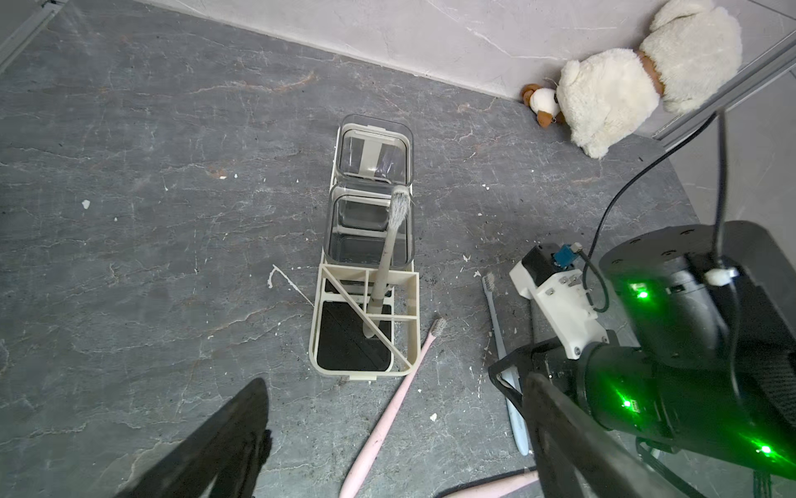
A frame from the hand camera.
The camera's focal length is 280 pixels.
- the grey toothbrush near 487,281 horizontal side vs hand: right
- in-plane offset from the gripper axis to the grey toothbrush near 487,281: 11.9 centimeters to the right, 12.4 centimeters down
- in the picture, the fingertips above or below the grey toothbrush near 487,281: below
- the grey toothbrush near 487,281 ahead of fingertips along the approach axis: 24.1 centimeters
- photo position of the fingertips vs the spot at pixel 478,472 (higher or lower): higher
